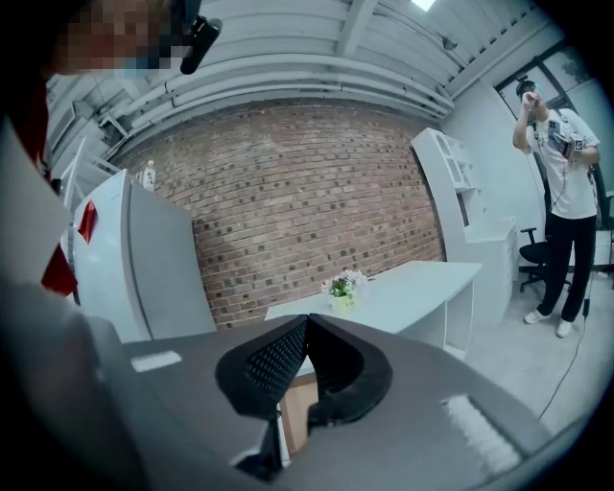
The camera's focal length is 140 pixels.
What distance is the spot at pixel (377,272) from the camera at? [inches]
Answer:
40.9
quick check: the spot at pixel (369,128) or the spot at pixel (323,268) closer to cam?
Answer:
spot at pixel (323,268)
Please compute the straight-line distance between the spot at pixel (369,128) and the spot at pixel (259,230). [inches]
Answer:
55.9
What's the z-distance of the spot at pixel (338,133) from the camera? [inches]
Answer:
42.6
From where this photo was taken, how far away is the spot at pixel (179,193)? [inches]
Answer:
33.0
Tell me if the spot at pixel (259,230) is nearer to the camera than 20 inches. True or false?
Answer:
false
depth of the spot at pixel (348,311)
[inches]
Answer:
23.6
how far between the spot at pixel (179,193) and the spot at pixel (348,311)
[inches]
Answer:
53.2
